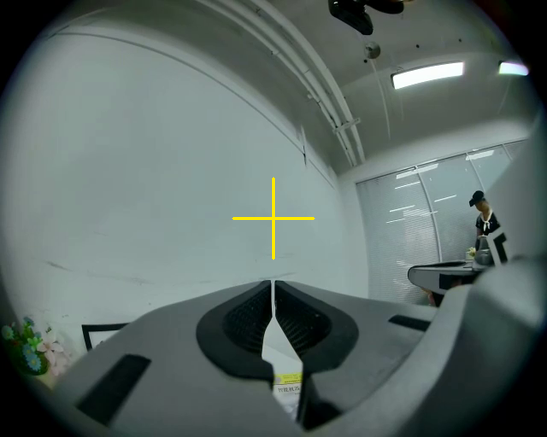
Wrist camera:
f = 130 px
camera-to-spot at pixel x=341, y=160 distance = 2.31 meters
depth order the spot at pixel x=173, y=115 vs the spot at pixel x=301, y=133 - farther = the spot at pixel x=301, y=133
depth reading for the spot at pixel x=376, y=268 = 1.58 meters
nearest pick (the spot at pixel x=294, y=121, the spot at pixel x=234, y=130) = the spot at pixel x=234, y=130
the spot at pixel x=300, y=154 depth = 1.18 meters
